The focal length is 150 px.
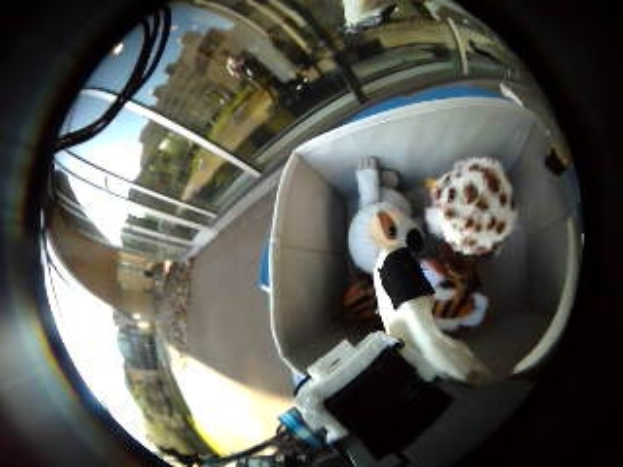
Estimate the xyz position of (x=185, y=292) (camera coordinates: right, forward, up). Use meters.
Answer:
(-3.194, 2.910, -1.646)

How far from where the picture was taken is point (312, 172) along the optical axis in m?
0.192

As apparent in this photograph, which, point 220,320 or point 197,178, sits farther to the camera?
point 220,320

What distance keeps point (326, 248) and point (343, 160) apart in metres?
0.117

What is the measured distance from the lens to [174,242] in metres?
2.466

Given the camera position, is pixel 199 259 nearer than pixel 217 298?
No

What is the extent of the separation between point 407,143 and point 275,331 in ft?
0.769

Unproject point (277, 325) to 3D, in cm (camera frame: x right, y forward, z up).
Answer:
(-3.0, 12.0, -8.9)

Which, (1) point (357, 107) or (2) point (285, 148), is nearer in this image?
(1) point (357, 107)

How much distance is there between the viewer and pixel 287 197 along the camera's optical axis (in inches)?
6.34

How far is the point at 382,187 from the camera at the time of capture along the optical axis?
177 mm

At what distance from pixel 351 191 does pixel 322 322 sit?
202 mm

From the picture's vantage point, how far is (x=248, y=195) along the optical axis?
1.726 m

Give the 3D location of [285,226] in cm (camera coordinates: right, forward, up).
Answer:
(-2.6, 15.6, 0.3)

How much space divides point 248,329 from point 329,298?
176.6 centimetres

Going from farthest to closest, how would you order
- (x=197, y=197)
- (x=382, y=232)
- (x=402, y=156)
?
(x=197, y=197)
(x=402, y=156)
(x=382, y=232)

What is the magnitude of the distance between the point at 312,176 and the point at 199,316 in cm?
353.2

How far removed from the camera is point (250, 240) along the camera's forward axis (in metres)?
1.769

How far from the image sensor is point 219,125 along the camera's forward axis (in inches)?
40.69

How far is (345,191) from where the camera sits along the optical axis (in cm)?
24.2

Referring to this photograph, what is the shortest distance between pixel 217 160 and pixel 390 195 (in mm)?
1727

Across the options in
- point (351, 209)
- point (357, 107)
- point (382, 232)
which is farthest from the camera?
point (357, 107)

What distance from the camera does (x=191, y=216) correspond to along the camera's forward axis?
1.970 meters
